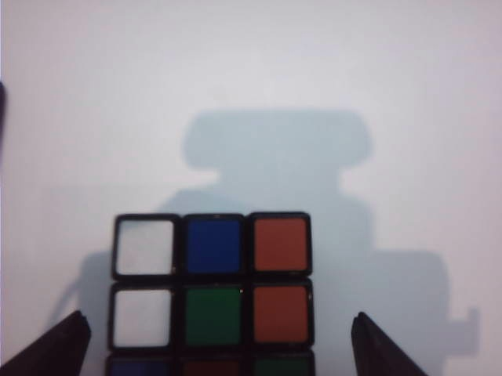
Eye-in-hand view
1. How much should the hand move in the plane at right angles to the fingers to point right at the cube at (x=212, y=291)?
It needs 0.003 meters to the left and 0.004 meters up.
2. Can you tell how far the cube at (x=212, y=291) is from the camera?
About 0.101 meters.
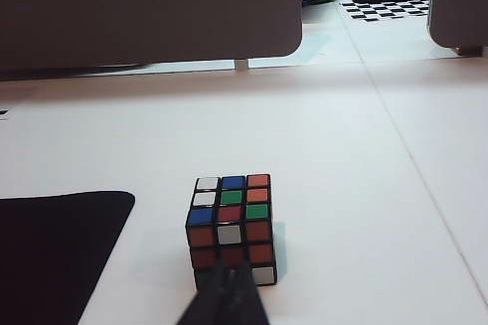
3. Can you tell how far the cube at (x=233, y=229) is from the camera?
About 0.302 meters.
